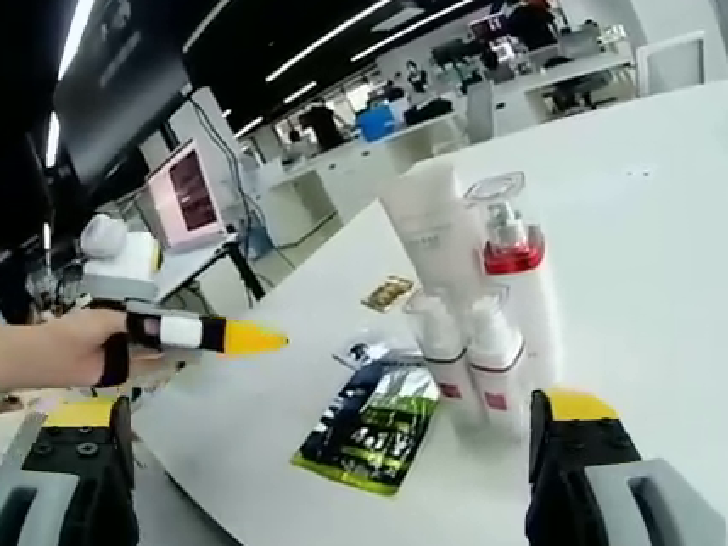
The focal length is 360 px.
Need depth of the spot at <89, 275> from the camera.
around 24 cm
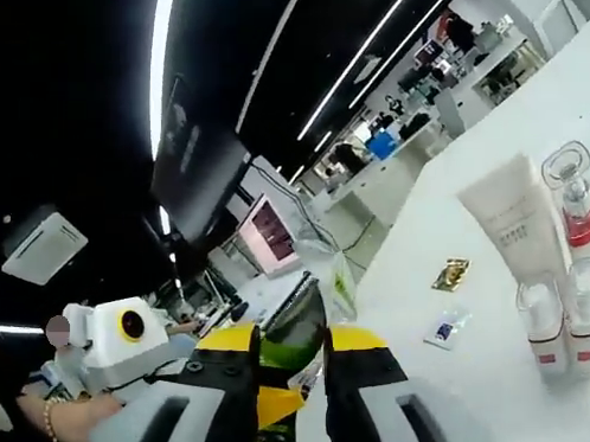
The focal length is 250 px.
Need depth of the spot at <359, 372> from the camera.
around 7 cm
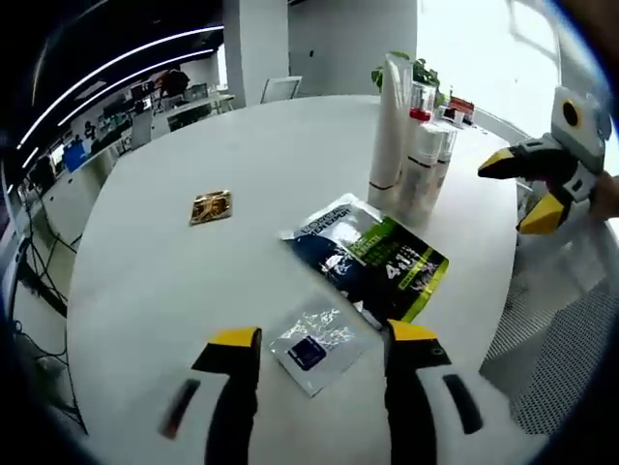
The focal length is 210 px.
Need depth of the spot at <160, 297> from the camera.
around 16 cm
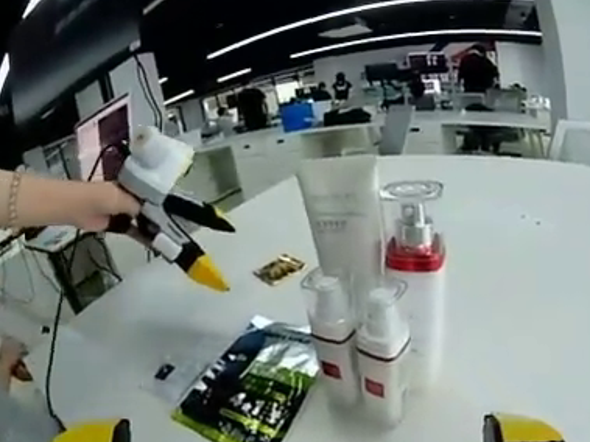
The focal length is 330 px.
Need depth of the spot at <321, 66> from the camera.
around 543 cm
